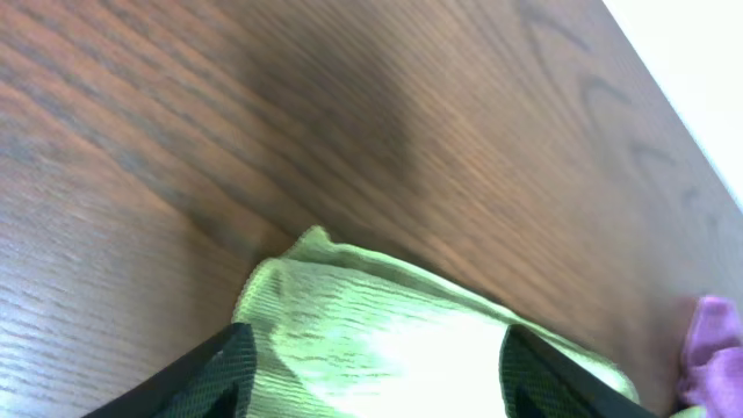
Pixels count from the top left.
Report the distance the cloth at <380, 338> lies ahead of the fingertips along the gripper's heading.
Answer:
7.4 cm.
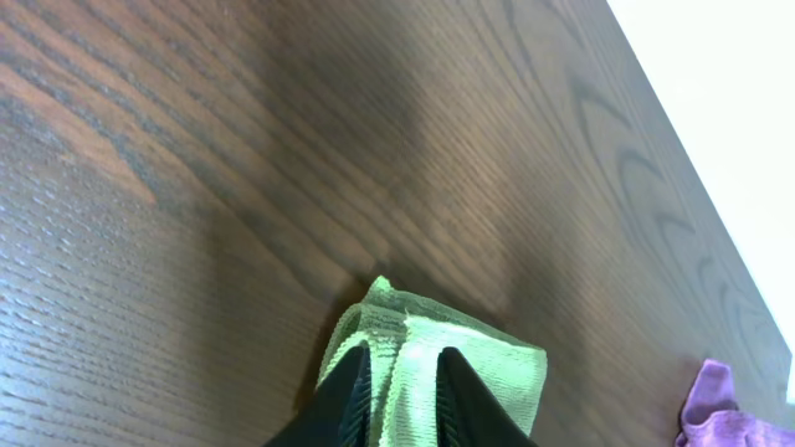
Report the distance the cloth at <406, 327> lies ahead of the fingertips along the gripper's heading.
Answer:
6.9 cm.
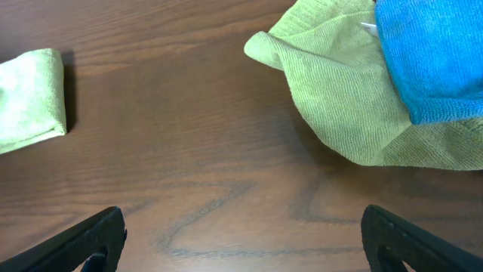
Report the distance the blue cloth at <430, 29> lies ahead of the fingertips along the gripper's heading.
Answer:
14.2 cm.
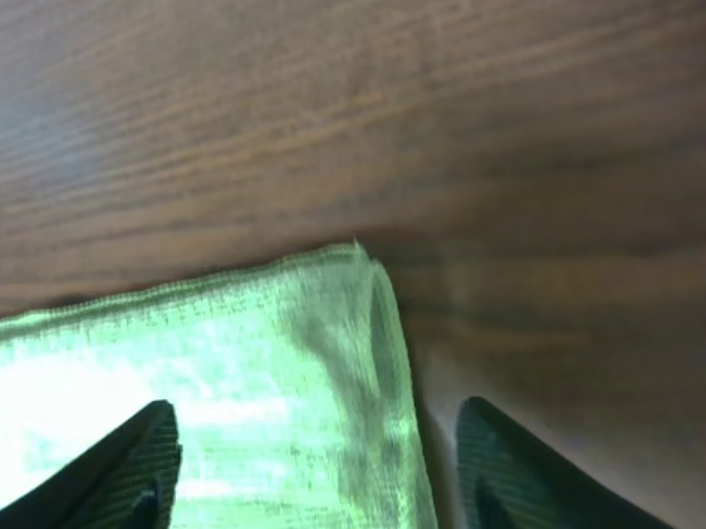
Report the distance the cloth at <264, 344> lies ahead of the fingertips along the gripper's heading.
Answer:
6.7 cm.
